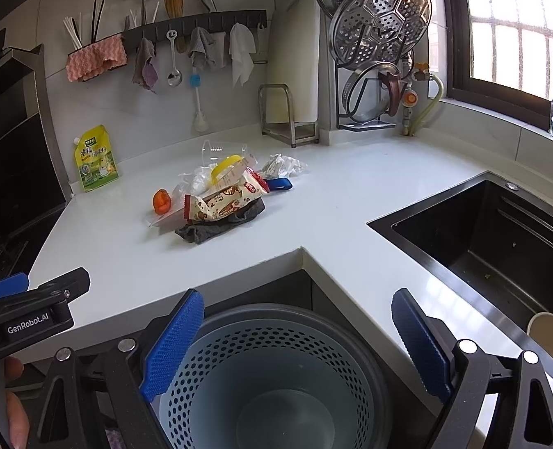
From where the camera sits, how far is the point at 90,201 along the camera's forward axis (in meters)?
0.535

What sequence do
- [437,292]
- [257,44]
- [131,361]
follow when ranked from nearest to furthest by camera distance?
1. [131,361]
2. [437,292]
3. [257,44]

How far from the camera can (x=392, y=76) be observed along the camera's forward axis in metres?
0.454

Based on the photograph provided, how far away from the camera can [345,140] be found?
24.99 inches

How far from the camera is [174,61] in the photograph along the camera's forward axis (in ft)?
1.782

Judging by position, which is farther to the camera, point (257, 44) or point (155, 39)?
point (257, 44)

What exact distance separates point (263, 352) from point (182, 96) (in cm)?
69.8

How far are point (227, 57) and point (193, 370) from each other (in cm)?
77.6

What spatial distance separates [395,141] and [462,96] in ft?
1.031

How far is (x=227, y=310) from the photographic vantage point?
0.303 meters

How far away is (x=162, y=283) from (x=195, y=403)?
0.618 ft

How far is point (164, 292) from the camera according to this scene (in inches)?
10.06

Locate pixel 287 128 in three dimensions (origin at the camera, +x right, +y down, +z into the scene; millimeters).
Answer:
(28, -277, 695)

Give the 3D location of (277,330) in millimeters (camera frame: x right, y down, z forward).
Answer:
(0, 141, 317)

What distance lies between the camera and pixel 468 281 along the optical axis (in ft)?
1.423

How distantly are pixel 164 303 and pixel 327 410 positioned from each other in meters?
0.360

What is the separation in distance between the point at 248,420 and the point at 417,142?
0.814 metres

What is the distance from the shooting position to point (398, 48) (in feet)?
1.571

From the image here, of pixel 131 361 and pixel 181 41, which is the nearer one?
pixel 131 361

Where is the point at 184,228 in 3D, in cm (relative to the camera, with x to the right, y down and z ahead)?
(-12.7, 0.5, 33.3)

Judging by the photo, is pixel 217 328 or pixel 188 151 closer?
pixel 217 328

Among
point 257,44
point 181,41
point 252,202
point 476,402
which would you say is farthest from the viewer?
point 257,44

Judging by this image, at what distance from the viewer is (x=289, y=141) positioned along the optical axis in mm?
645
